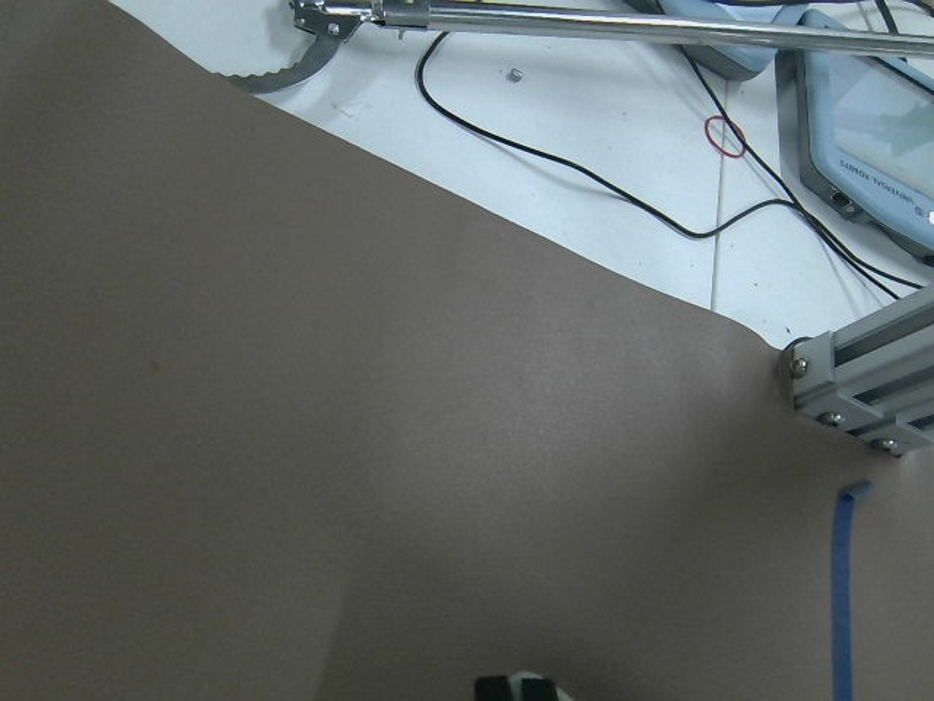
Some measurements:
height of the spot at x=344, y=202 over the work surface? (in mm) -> Its height is 0 millimetres.
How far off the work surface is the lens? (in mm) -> It's 215 millimetres up.
